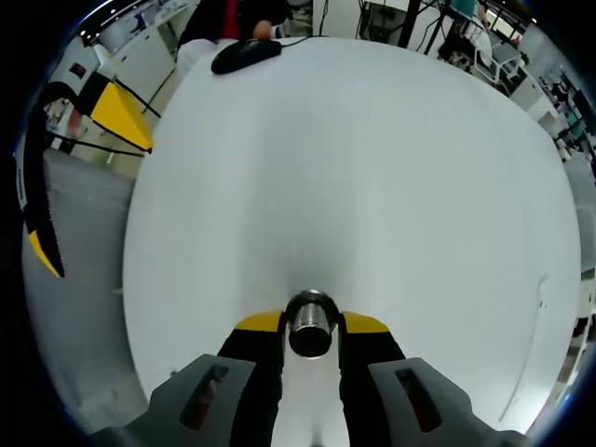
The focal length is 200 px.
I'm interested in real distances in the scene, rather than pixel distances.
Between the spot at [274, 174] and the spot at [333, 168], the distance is 5.1 cm.
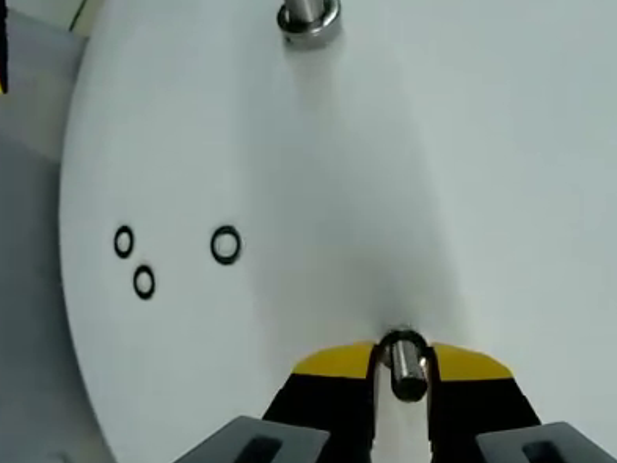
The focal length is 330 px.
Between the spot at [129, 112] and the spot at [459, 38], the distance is 20.8 cm.
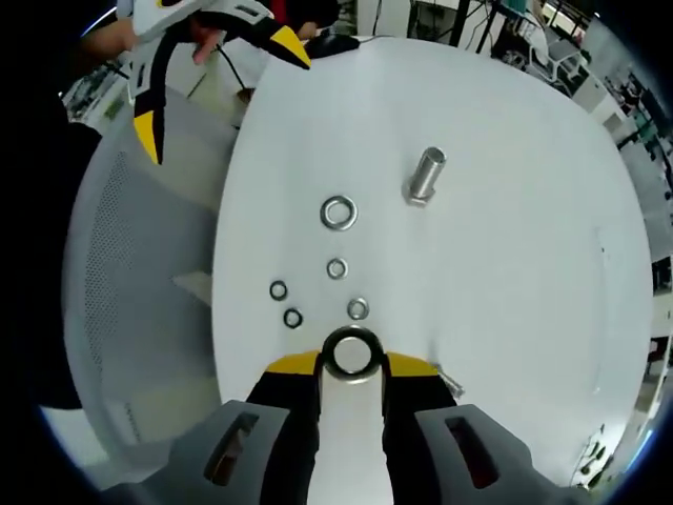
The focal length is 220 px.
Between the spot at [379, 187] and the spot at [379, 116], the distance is 10.7 cm.
